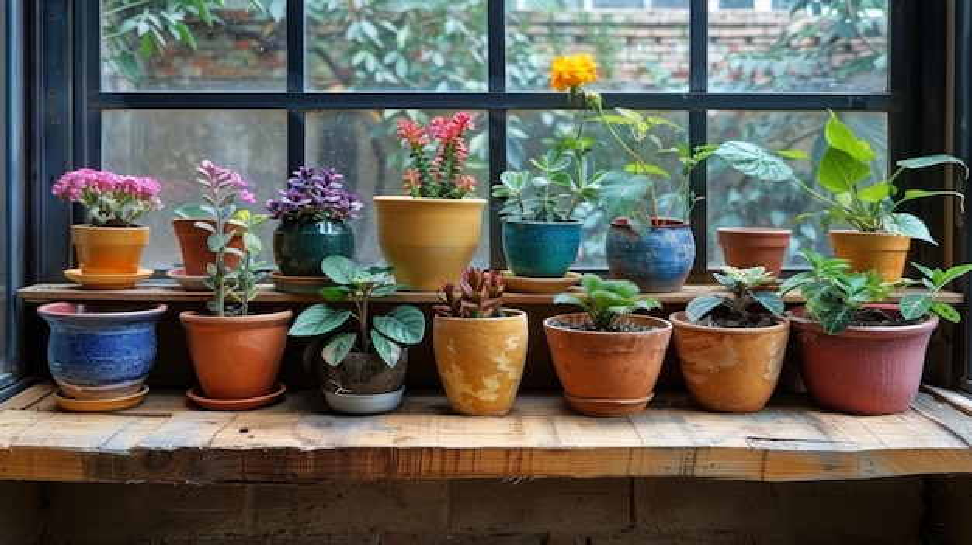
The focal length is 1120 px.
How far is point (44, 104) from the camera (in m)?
1.413
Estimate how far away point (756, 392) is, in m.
1.288
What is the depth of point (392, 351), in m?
1.256
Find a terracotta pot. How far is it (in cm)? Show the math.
Pixel: (862, 364)
Opposite edges: (800, 361), (923, 367)
Span in pixels = √((923 - 800)² + (367 - 361)²) = 123 px
Actual span ≈ 14.0 cm
Distance = focal length × actual span / span in pixels = 1120 × 14.0 / 123 = 127.5 cm
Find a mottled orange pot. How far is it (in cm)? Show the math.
Pixel: (607, 364)
Opposite edges: (553, 359), (660, 368)
Span in pixels = √((660 - 553)² + (368 - 359)²) = 107 px
Actual span ≈ 12.1 cm
Distance = focal length × actual span / span in pixels = 1120 × 12.1 / 107 = 126.7 cm
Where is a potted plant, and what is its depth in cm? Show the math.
Pixel: (229, 315)
Opposite edges: (219, 166), (241, 409)
Span in pixels = √((241 - 219)² + (409 - 166)²) = 244 px
Actual span ≈ 28.1 cm
Distance = focal length × actual span / span in pixels = 1120 × 28.1 / 244 = 129.0 cm
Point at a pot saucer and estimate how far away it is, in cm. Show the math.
Pixel: (235, 402)
Opposite edges: (187, 396), (281, 396)
Span in pixels = 281 - 187 = 94 px
Actual span ≈ 11.2 cm
Distance = focal length × actual span / span in pixels = 1120 × 11.2 / 94 = 133.4 cm
